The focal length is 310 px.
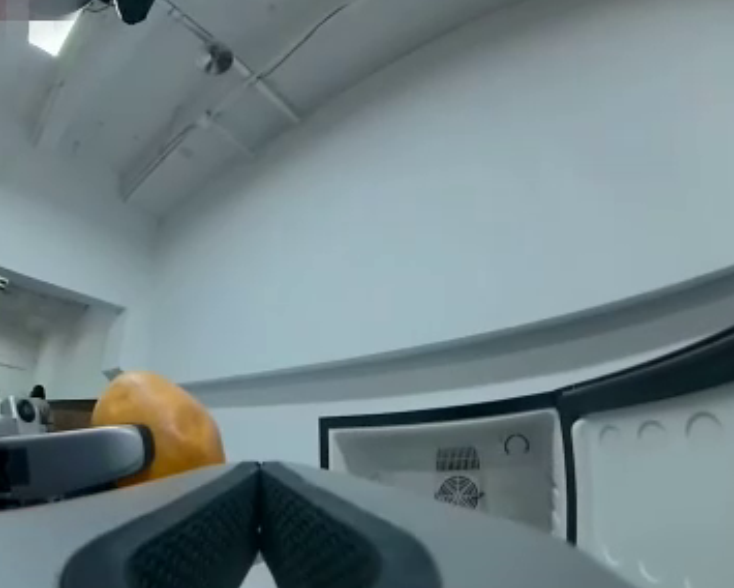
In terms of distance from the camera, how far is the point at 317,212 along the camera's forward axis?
1.60m

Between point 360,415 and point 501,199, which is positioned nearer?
point 360,415

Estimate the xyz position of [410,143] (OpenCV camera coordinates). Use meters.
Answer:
(0.231, -0.698, 1.472)

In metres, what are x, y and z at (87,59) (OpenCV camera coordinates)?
(-1.523, -1.522, 1.143)

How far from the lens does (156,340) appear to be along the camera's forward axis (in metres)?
1.94

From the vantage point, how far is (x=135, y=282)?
2.07 metres

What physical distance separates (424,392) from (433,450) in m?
0.55

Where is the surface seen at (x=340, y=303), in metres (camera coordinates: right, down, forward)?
(-0.113, 0.039, 1.369)

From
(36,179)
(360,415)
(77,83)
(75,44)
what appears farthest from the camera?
(36,179)

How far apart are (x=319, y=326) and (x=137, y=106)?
2.06 meters

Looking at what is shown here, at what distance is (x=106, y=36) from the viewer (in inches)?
43.11

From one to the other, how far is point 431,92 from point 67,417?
5090 mm

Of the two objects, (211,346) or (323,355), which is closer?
(323,355)

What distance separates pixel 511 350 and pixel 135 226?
9.252ft

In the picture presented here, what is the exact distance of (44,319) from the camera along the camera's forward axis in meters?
3.65

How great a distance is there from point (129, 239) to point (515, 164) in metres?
2.70

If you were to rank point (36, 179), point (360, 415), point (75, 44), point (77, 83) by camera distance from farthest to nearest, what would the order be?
point (36, 179)
point (77, 83)
point (75, 44)
point (360, 415)

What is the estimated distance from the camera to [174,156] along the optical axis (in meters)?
1.97

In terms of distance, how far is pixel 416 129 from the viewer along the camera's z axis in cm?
147.9

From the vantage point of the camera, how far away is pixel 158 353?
1874 mm

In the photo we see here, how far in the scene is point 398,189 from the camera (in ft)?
4.67

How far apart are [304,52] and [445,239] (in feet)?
4.48

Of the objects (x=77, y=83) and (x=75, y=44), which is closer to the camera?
(x=75, y=44)
